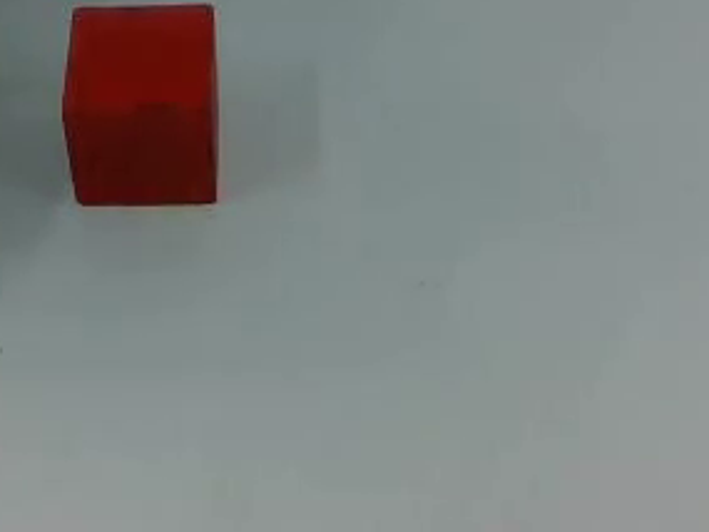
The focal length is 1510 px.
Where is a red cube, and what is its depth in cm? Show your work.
Pixel: (143, 60)
Edges: (137, 9), (142, 206)
Size in pixels = √((142 − 137)² + (206 − 9)²) = 197 px
Physical size ≈ 6.6 cm
Distance = focal length × physical size / size in pixels = 1510 × 6.6 / 197 = 50.6 cm
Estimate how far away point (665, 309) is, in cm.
48.3
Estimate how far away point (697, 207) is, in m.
0.510
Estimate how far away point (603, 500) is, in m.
0.439
